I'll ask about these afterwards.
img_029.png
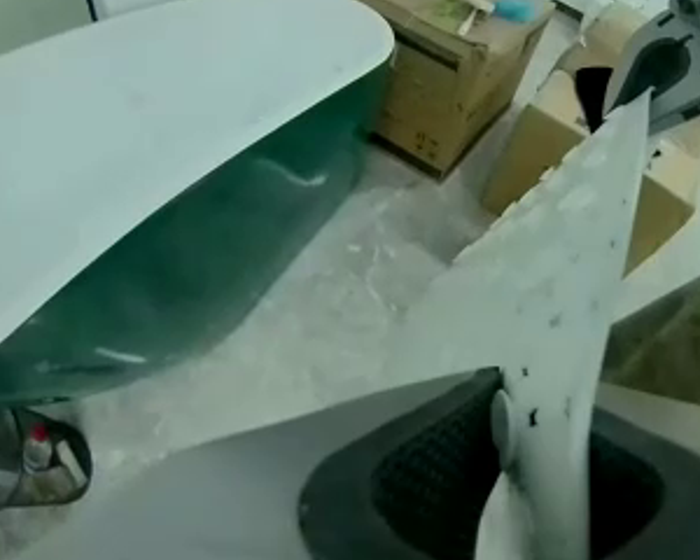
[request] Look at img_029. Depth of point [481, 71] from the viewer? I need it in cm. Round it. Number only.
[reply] 82
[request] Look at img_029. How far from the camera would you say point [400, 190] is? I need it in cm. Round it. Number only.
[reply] 127
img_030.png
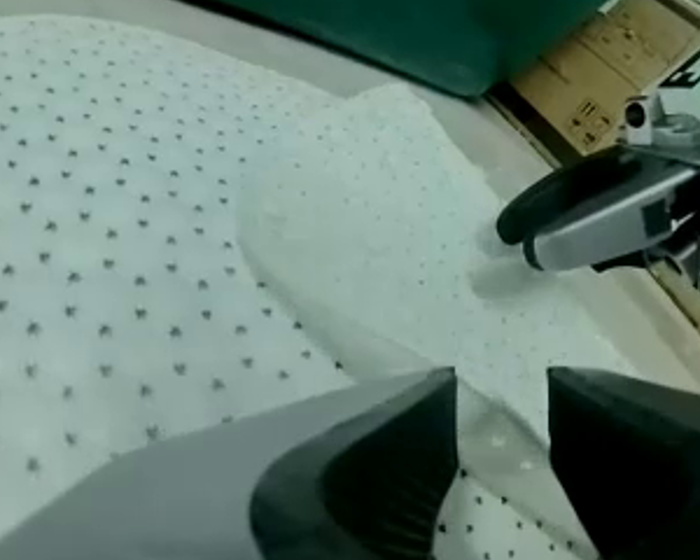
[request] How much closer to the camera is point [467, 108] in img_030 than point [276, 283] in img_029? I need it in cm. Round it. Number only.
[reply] 50
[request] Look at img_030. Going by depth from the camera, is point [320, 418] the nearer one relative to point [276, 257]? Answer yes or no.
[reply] Yes
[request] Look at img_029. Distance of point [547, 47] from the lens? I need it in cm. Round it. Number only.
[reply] 207
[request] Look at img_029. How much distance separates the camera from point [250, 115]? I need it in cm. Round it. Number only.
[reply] 112
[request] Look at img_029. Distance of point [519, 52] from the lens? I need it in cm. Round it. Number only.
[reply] 99
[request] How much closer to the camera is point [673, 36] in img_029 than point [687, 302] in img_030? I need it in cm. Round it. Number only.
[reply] 41
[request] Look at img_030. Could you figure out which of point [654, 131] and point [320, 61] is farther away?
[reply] point [320, 61]
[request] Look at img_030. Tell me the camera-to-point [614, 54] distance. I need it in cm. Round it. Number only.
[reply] 55
